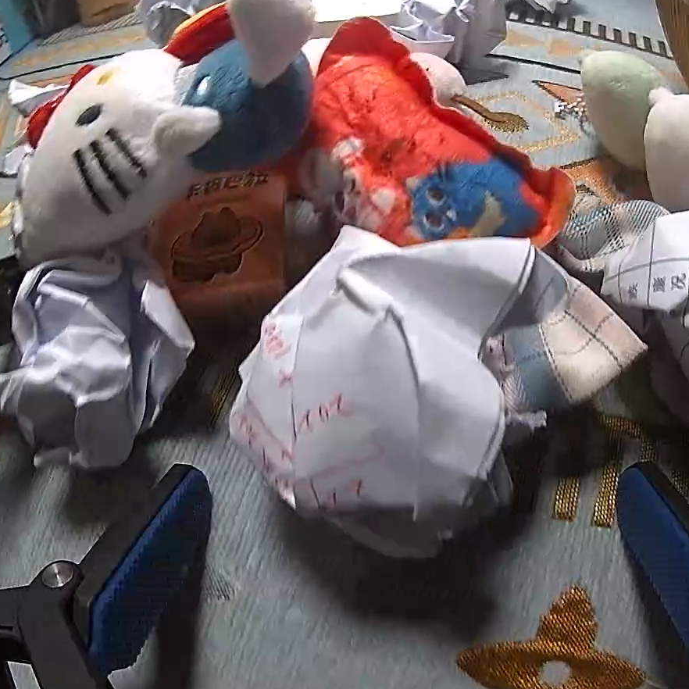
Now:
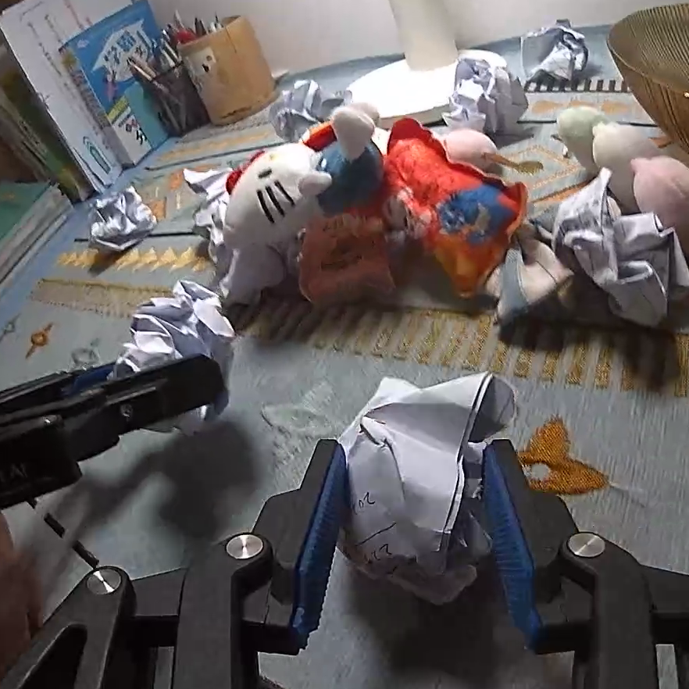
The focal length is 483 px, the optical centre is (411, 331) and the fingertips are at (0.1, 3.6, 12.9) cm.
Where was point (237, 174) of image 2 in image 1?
[47, 113]
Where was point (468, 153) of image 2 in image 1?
[440, 91]
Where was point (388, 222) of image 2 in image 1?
[300, 189]
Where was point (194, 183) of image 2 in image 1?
[21, 106]
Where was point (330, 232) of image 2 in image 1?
[195, 201]
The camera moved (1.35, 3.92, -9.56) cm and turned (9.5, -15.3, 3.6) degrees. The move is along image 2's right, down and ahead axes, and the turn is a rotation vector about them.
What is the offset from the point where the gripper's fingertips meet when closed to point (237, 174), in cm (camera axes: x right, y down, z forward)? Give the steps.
Same point in image 1: (47, 113)
Lens distortion: too large to triangulate
Estimated depth ≈ 22.7 cm
Right of the camera ≈ -8.9 cm
Down from the camera ≈ -8.0 cm
Offset = (right, down, depth) − fingertips = (-8.9, -8.0, 22.7) − (0.1, 3.6, 12.9) = (-9.0, -11.6, 9.8) cm
Between the fingers? no
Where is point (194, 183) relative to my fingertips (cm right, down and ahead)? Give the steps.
Same point in image 1: (21, 106)
Lens distortion: too large to triangulate
Estimated depth ≈ 27.7 cm
Right of the camera ≈ -13.9 cm
Down from the camera ≈ -9.5 cm
Offset = (right, down, depth) − fingertips = (-13.9, -9.5, 27.7) − (0.1, 3.6, 12.9) = (-14.0, -13.1, 14.8) cm
Between the fingers? no
